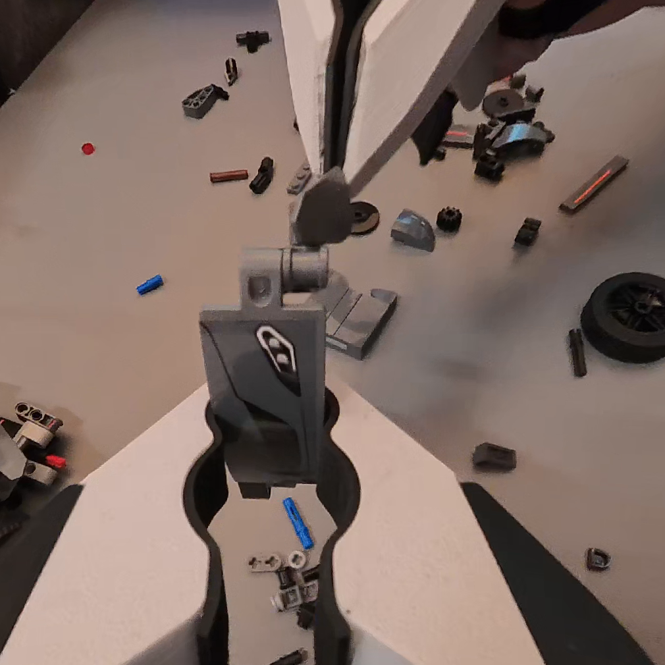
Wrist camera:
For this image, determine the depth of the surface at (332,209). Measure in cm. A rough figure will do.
10 cm
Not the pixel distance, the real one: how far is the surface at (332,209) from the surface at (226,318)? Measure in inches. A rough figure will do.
1 in
